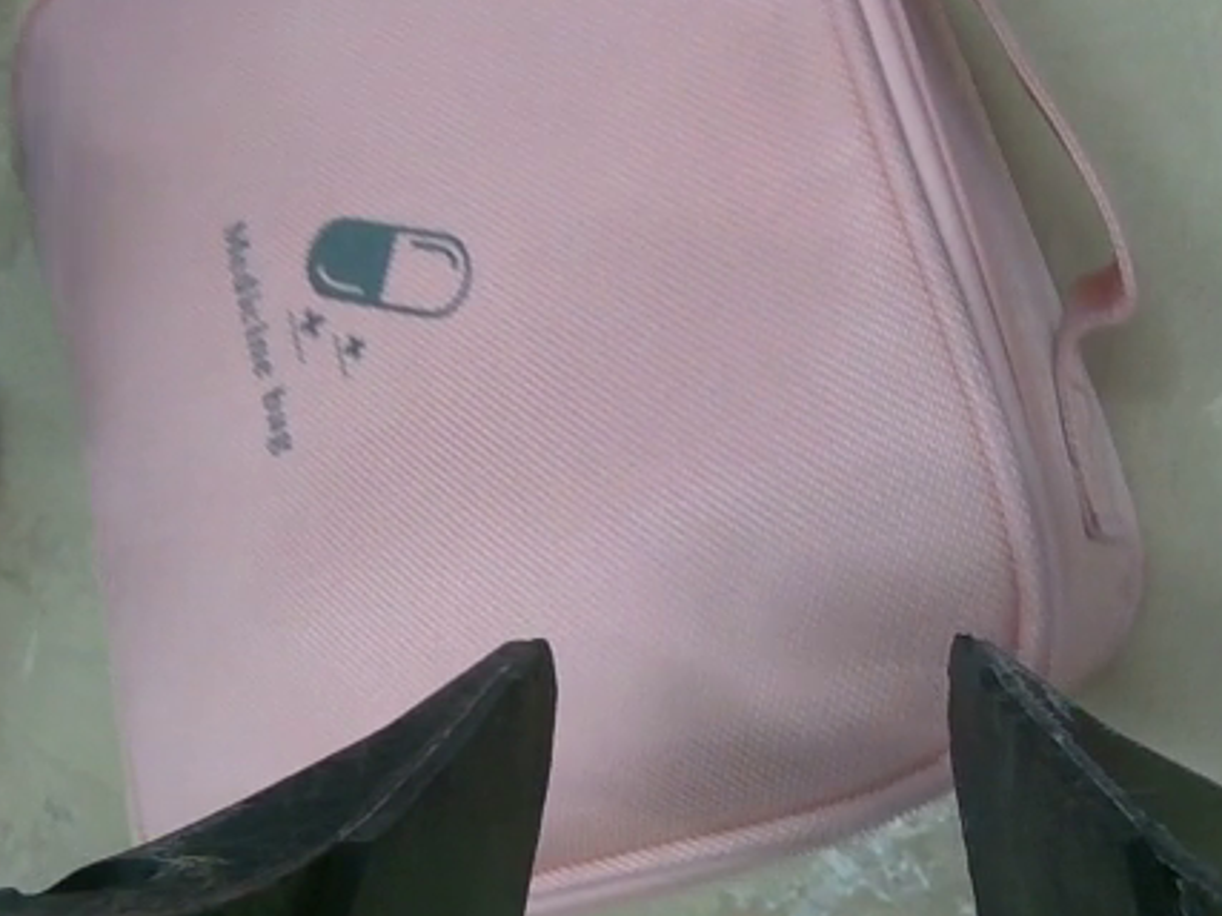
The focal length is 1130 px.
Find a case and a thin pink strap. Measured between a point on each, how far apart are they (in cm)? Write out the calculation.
Case: pixel (590, 313), depth ≈ 20.1 cm
Thin pink strap: pixel (1097, 216), depth ≈ 26.0 cm
Offset in the image plane ≈ 11.4 cm
Depth offset = 26.0 − 20.1 = 5.9 cm
Straight-line distance = √(offset in the image plane² + depth offset²) = √(11.4² + 5.9²) = 12.8 cm
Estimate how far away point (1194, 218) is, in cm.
25.0
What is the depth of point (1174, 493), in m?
0.25
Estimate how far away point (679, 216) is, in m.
0.19
